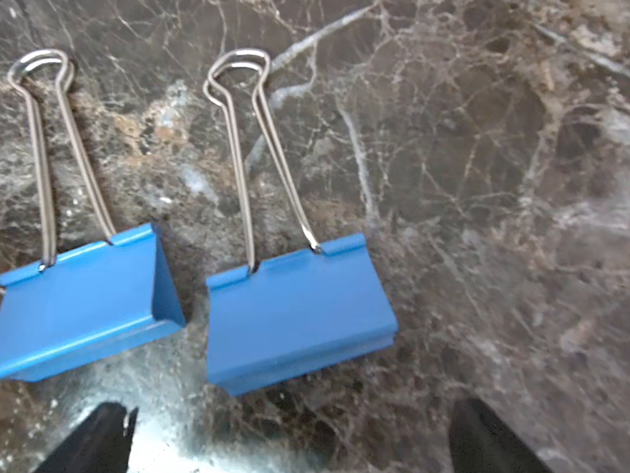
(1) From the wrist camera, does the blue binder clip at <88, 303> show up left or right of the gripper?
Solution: left
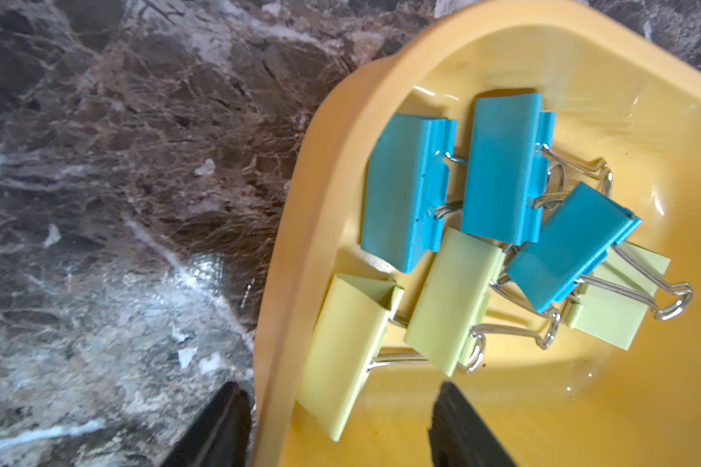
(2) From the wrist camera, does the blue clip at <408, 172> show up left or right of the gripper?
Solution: right
